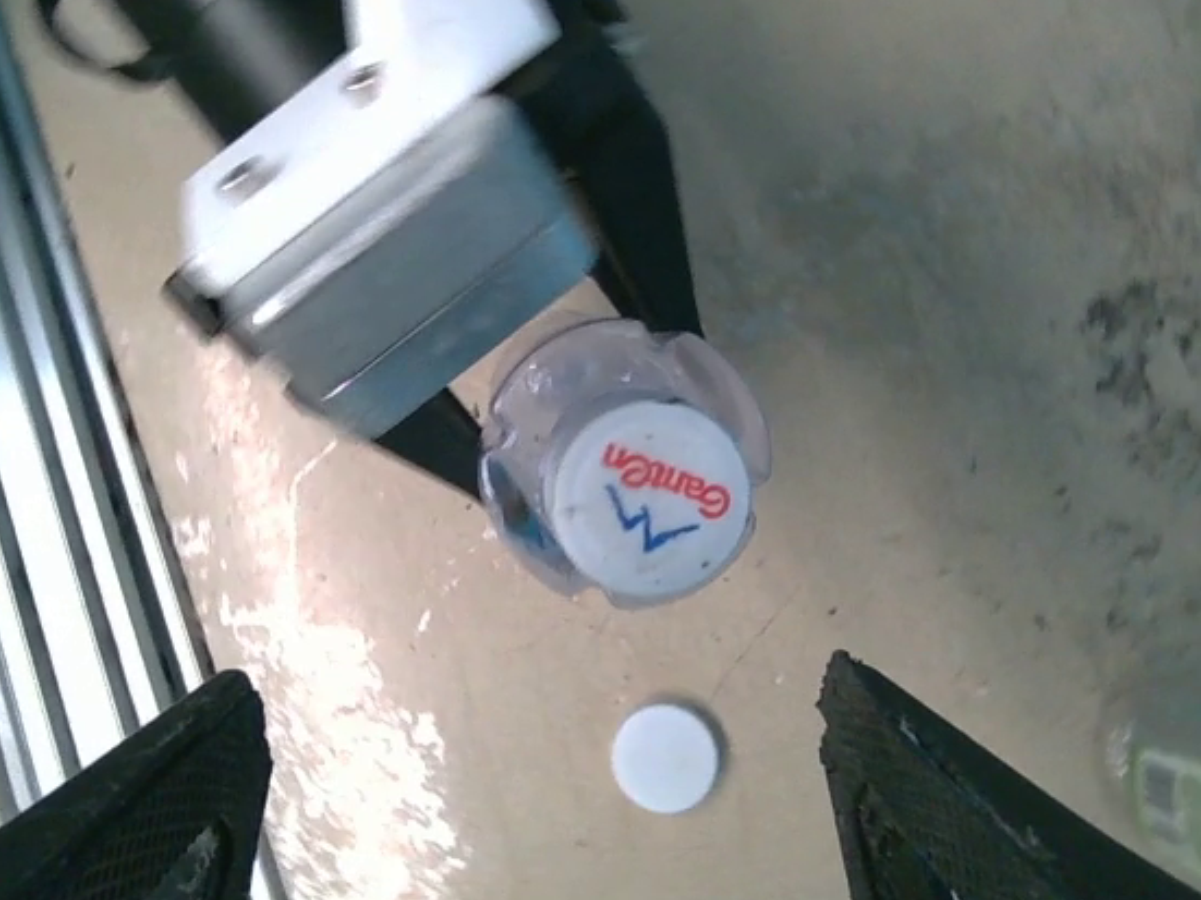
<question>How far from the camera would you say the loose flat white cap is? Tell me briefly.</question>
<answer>I'd say 319 mm.</answer>
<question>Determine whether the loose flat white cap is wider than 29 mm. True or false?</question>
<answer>True.</answer>
